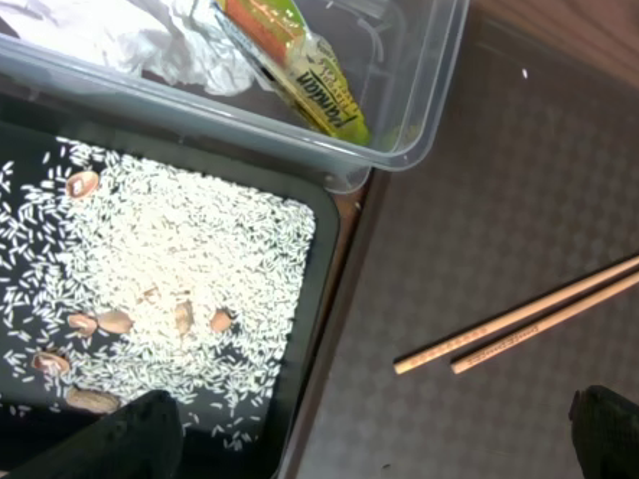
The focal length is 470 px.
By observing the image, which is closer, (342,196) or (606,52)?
(342,196)

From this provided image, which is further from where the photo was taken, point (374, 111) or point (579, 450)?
point (374, 111)

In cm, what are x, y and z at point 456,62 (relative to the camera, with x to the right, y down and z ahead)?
(10.0, -12.9, 33.5)

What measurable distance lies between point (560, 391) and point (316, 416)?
0.19 meters

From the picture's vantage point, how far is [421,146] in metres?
0.22

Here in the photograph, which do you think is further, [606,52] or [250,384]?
[606,52]

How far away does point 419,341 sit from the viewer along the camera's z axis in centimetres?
32.6

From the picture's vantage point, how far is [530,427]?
1.108 feet

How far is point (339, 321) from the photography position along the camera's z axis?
1.041 ft

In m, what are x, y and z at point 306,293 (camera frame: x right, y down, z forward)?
(-0.008, 0.036, 0.313)

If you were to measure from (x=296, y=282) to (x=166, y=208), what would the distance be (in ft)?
0.30

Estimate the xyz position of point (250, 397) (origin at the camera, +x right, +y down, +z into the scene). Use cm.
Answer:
(-4.4, 10.2, 30.7)

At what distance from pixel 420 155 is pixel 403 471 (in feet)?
0.75

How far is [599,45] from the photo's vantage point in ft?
1.18

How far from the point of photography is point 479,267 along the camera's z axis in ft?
1.10

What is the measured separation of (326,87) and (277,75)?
0.04 metres

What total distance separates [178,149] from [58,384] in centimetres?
15.6

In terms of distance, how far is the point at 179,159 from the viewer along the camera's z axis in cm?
30.2

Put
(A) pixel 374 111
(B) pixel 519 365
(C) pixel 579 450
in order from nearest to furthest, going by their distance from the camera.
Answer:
(C) pixel 579 450 < (A) pixel 374 111 < (B) pixel 519 365

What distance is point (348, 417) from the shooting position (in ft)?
1.04

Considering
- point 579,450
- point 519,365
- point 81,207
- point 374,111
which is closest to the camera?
point 579,450

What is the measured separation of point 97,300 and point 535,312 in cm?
30.1

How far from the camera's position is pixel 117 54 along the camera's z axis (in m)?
0.28
